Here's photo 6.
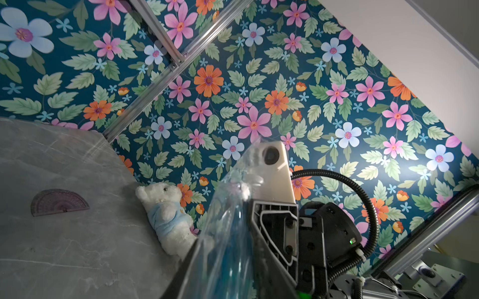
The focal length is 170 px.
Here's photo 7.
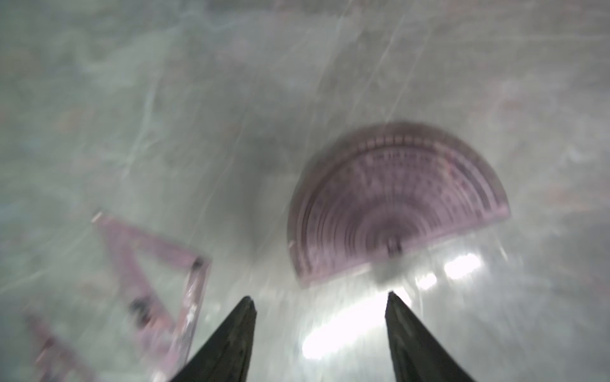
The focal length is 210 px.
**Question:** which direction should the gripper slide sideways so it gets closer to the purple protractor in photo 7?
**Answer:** Right

